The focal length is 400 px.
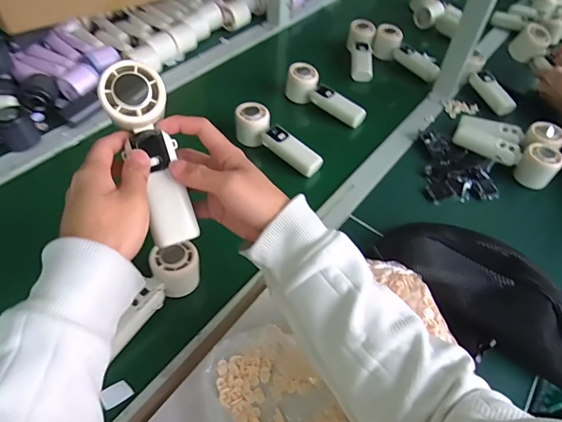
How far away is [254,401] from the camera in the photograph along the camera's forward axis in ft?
1.366

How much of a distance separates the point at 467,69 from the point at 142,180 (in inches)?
29.16

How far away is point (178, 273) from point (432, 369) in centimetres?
29.3

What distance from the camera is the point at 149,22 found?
88.3cm

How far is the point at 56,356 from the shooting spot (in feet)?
0.782

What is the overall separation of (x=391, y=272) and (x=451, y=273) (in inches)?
3.39

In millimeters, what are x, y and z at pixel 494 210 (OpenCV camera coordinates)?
(340, 0, 632)

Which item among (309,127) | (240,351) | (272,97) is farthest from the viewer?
(272,97)

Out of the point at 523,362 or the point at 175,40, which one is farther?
the point at 175,40

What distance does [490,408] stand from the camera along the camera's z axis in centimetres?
31.1

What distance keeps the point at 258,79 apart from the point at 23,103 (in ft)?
1.551

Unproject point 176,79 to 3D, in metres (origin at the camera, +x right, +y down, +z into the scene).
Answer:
(-0.215, -0.271, 0.818)

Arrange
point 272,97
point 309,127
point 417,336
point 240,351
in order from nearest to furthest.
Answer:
point 417,336, point 240,351, point 309,127, point 272,97

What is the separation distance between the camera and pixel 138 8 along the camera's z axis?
90.8 cm

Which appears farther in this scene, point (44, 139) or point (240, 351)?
point (44, 139)

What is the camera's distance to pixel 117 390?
16.85 inches

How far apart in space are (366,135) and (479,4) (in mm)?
290

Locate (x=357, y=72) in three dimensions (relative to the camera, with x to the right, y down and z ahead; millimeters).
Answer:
(163, -295, 844)

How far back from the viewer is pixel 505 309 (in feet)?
1.553

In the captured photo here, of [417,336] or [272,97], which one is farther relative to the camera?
[272,97]

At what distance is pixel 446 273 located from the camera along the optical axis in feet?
1.677

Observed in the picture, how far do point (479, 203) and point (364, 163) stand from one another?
0.216 m

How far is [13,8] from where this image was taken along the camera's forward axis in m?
0.855
